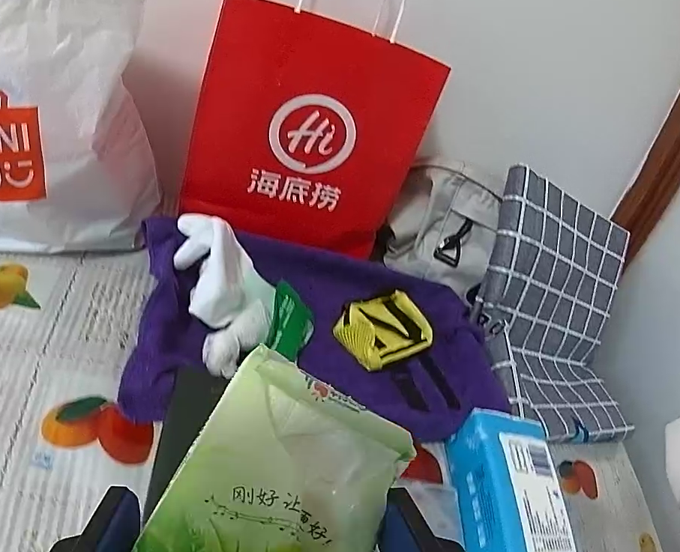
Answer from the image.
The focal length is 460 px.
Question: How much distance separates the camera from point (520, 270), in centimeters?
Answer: 51.1 cm

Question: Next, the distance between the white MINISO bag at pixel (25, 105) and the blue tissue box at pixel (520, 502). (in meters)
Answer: 0.485 m

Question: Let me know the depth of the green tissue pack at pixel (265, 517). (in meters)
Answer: 0.091 m

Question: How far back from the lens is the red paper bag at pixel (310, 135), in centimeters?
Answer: 44.7 cm

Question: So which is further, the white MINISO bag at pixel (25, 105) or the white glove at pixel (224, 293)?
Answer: the white glove

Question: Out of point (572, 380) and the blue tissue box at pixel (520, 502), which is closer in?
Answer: the blue tissue box at pixel (520, 502)

